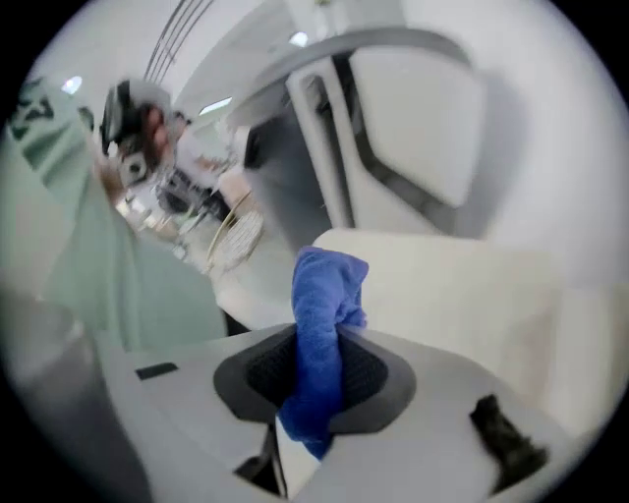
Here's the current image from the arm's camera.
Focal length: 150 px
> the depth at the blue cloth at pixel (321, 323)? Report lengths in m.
0.092 m.
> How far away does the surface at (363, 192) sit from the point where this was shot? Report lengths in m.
0.324 m.
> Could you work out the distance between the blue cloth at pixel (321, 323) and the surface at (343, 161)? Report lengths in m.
0.313 m.
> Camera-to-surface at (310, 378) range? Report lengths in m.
0.079 m.
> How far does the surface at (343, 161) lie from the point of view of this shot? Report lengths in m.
0.285 m.
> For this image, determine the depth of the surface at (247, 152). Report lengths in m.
0.311 m.
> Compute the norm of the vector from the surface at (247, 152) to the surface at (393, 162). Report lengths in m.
0.339 m.
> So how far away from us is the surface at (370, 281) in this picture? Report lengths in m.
0.204 m.
